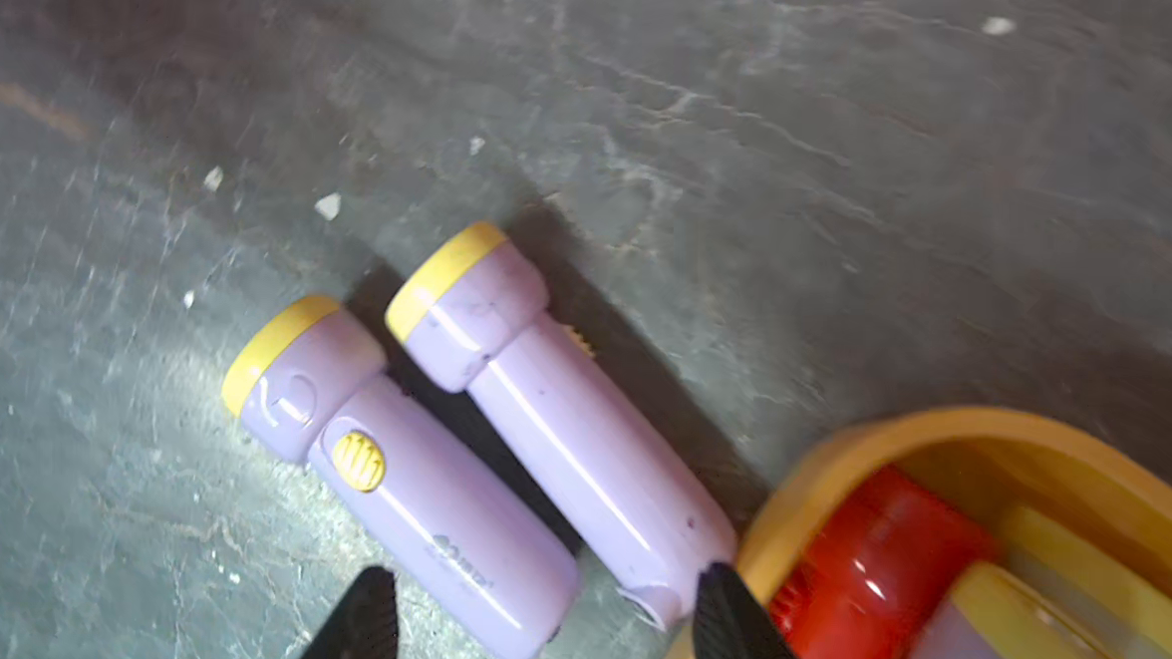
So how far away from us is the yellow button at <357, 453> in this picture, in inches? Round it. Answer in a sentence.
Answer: In camera coordinates, the yellow button at <357, 453> has a depth of 8 inches.
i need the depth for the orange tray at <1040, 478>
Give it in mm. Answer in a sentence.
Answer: From the lens, the orange tray at <1040, 478> is about 170 millimeters away.
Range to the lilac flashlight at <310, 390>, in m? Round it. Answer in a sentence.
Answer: The lilac flashlight at <310, 390> sits 0.20 meters from the camera.
